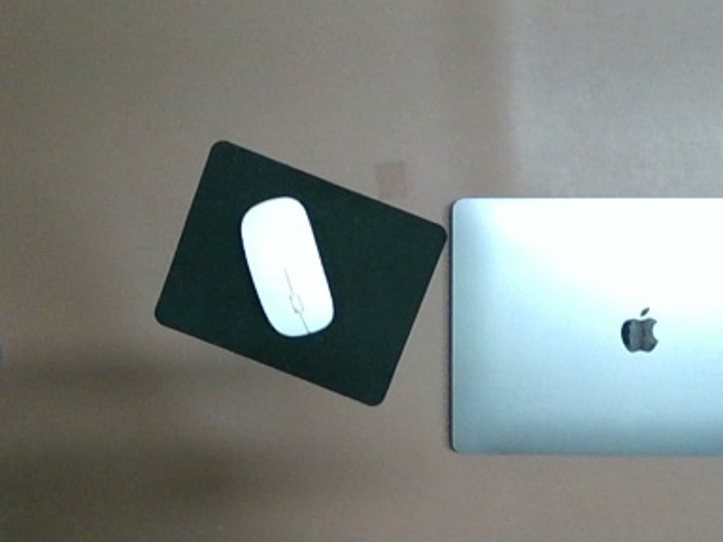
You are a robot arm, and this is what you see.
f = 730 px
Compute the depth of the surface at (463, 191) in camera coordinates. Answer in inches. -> Maybe 24 inches.
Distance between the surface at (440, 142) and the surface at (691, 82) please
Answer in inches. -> About 8 inches, straight-line.
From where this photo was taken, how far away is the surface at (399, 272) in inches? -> 24 inches.
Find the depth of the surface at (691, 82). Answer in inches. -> 23 inches or so.
